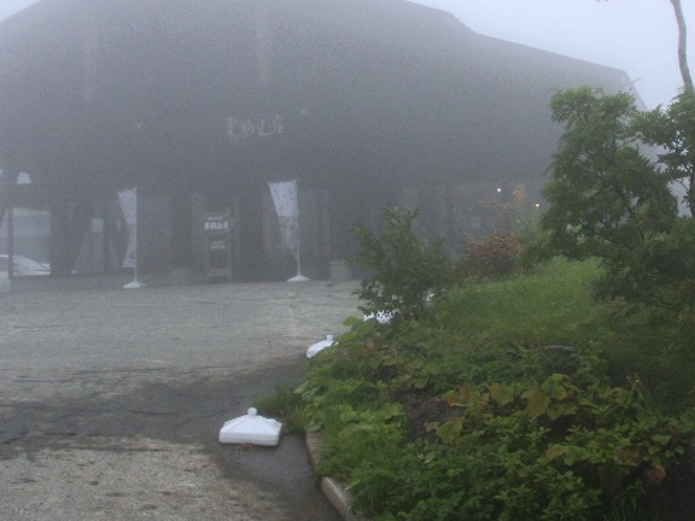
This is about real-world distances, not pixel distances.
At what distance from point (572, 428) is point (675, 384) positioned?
0.84 metres

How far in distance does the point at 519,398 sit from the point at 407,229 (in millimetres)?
3466

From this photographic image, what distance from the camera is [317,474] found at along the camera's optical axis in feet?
23.9

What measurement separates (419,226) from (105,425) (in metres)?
15.3

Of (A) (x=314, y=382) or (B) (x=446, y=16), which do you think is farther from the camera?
(B) (x=446, y=16)

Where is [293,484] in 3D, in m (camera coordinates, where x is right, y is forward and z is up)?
(-0.37, 7.24, -1.59)

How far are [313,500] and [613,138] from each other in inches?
126

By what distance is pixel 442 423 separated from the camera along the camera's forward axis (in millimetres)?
6849

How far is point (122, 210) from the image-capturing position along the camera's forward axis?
24.7 metres

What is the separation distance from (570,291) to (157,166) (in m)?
16.1

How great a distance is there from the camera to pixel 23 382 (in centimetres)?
1017

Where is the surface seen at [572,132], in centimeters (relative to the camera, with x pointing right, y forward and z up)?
(153, 658, 87)

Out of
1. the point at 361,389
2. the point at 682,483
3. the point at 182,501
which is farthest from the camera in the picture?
the point at 361,389

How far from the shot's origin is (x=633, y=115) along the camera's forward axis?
655 cm

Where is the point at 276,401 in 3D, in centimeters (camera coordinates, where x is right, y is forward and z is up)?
(-61, 891, -123)

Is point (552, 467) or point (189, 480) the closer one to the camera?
point (552, 467)

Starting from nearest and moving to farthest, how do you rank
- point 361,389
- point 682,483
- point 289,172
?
point 682,483
point 361,389
point 289,172

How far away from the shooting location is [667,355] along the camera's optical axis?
6.61m

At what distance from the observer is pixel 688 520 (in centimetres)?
549

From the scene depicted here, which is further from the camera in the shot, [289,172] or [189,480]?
[289,172]

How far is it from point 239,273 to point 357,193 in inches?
150

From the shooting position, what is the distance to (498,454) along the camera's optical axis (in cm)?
605

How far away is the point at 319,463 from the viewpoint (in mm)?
7307
